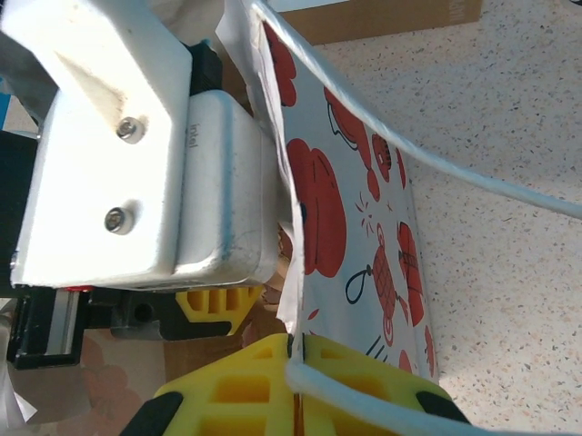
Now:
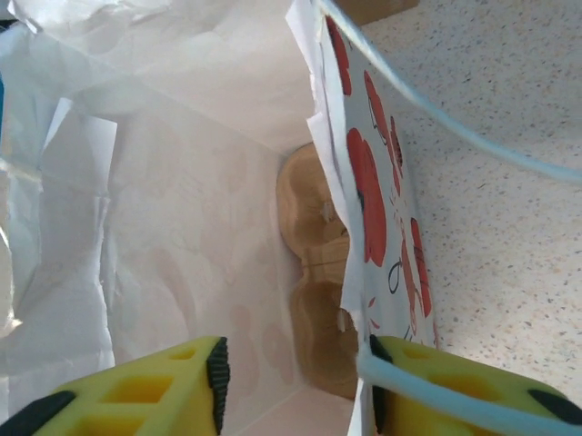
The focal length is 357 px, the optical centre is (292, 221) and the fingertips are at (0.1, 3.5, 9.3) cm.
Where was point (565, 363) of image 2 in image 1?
[557, 413]
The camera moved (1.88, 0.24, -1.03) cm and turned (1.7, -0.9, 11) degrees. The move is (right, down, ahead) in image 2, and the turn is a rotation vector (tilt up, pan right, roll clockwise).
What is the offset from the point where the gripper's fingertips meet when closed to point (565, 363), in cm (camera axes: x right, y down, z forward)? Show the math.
In image 1: (557, 413)
Lens distortion: small
With the camera's turn undone = (557, 413) rotated by (-1.7, 0.9, -11) degrees = (604, 373)
Disparity in x = 604 − 565 = 39 px
Pixels from centre = 604 − 292 = 312 px
Depth = (focal length × move right − pixels from centre × move ahead) / disparity = (357 × 1.88 − 312 × (-1.03)) / 39 = (671.16 − (-321.36)) / 39 = 992.52 / 39 = 25.4 cm
Right of the camera ≈ 19.7 cm
Down from the camera ≈ 10.3 cm
From the fingertips = (right, down, depth) − fingertips = (19.7, 10.3, 25.4) − (0.1, 3.5, 9.3) = (19.6, 6.8, 16.1) cm
Is that point where the fingertips would close? no
